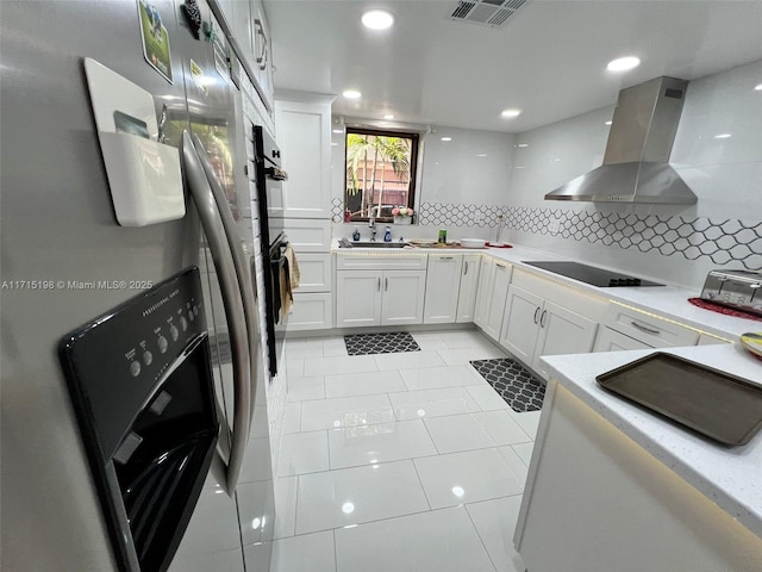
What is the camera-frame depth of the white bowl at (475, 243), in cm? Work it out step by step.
Edges: (460, 242), (485, 243)
True span across the line of sight ≈ 27.7 cm
Span in pixels = √((485 - 460)² + (243 - 242)²) = 25 px
Focal length ≈ 310 px
Distance from the camera = focal length · true span / span in pixels = 310 · 27.7 / 25 = 343.5 cm
